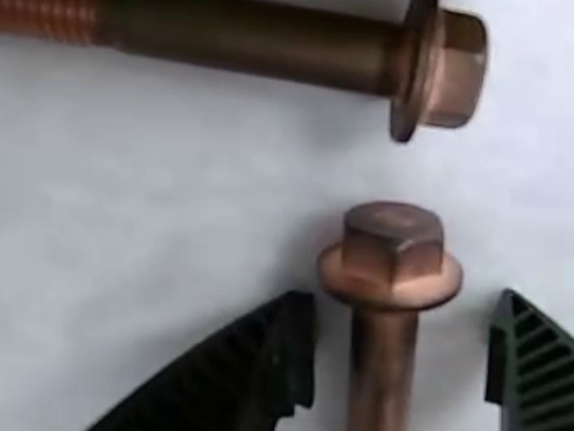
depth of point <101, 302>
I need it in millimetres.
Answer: 131 millimetres.
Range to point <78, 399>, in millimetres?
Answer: 136 millimetres.
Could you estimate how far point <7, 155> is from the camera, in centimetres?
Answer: 12.4 centimetres.
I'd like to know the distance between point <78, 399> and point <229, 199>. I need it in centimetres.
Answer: 4.4 centimetres.
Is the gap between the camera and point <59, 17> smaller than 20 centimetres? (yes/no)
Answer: Yes.
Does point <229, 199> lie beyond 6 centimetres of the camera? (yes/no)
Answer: Yes.
